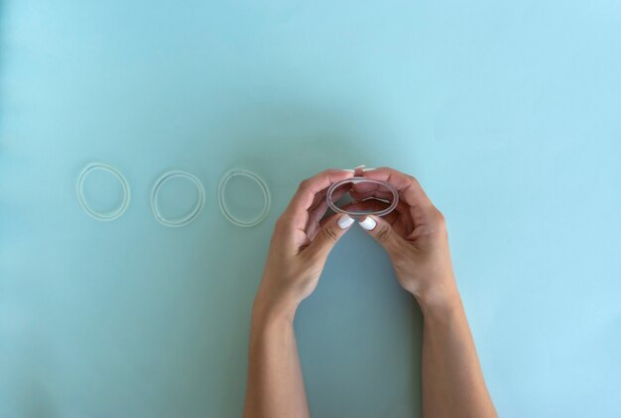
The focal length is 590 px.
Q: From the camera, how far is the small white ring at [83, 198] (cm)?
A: 50.5 cm
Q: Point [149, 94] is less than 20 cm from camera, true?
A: No
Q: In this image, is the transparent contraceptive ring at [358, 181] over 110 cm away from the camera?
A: No
